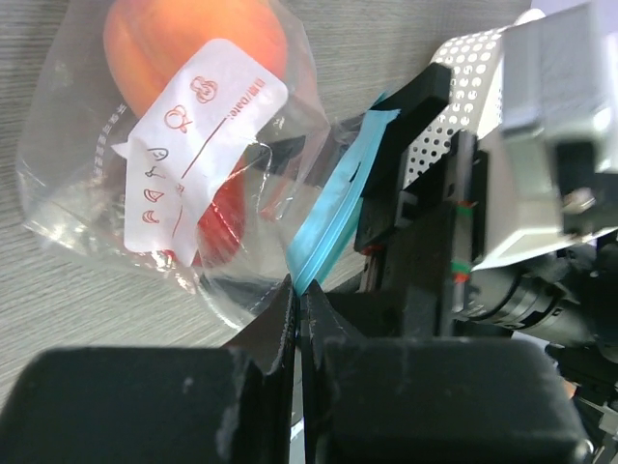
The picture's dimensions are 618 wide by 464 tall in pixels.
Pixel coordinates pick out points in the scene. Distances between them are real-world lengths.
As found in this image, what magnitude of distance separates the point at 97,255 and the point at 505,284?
209 mm

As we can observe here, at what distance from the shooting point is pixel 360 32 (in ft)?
1.009

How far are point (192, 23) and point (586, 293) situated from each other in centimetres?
20.5

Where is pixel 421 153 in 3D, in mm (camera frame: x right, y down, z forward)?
(113, -82, 383)

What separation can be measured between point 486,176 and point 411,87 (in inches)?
2.19

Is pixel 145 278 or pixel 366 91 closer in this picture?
pixel 145 278

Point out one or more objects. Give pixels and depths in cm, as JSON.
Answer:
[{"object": "teal zip strip", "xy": [338, 213], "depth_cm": 13.3}, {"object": "white label", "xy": [198, 145], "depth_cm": 14.2}]

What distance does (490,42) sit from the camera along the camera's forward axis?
1.116 feet

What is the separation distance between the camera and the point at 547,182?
0.338ft

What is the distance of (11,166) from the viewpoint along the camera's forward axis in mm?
172

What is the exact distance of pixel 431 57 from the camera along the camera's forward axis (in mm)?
396

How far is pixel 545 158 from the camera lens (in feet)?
0.319

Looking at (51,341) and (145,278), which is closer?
(51,341)

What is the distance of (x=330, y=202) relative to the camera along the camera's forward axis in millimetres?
138

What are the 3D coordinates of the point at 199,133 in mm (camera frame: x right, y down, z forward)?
(-41, -37, 141)

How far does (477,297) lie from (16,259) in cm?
22.0

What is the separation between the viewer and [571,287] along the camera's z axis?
16.6 cm

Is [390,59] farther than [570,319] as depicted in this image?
Yes
